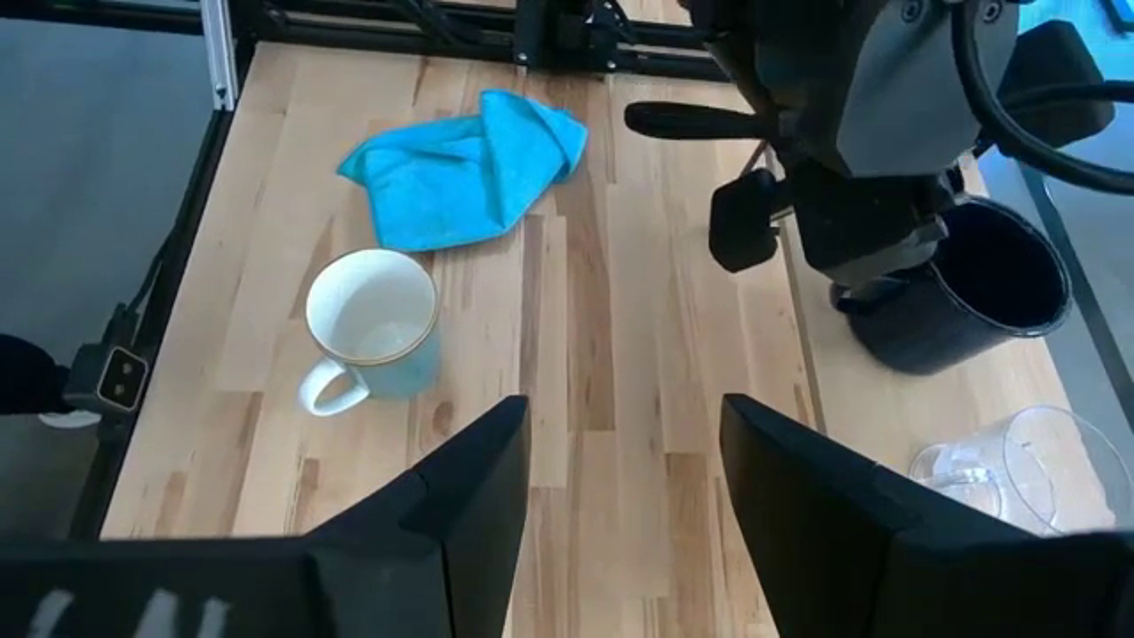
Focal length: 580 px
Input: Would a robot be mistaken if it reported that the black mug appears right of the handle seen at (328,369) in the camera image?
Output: no
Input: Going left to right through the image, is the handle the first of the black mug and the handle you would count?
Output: yes
